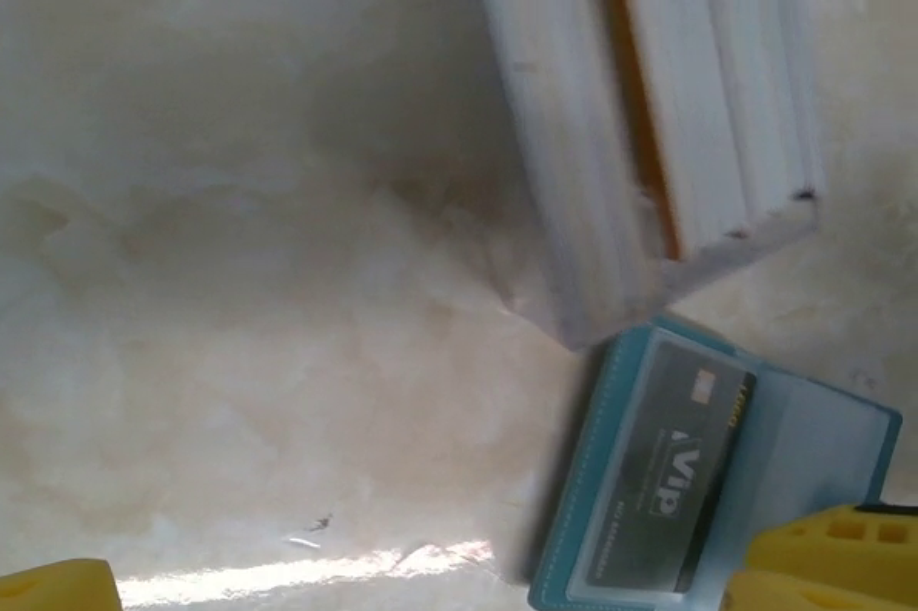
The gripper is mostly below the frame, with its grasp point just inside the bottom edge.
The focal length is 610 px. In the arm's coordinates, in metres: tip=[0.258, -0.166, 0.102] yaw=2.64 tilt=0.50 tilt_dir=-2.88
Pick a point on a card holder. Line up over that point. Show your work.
Card holder: pixel (703, 479)
Spot straight below the gripper: (306, 458)
Offset right in the image ≈ 0.139 m
Offset up in the image ≈ -0.018 m
Image right, in the arm's axes = (cos(yaw), sin(yaw)) = (cos(2.64), sin(2.64)) = (-0.877, 0.481)
Image up, in the arm's axes = (-sin(yaw), cos(yaw)) = (-0.481, -0.877)
Move = offset right · image right + offset up · image up = 0.139 · (-0.877, 0.481) + (-0.018) · (-0.481, -0.877) = (-0.113, 0.083) m
New position = tip + move = (0.258, -0.166) + (-0.113, 0.083) = (0.145, -0.083) m
Distance to move = √((-0.113)² + 0.083²) = 0.140 m
Lined up already (within 0.02 m)? 0.140 ≥ 0.02, so no
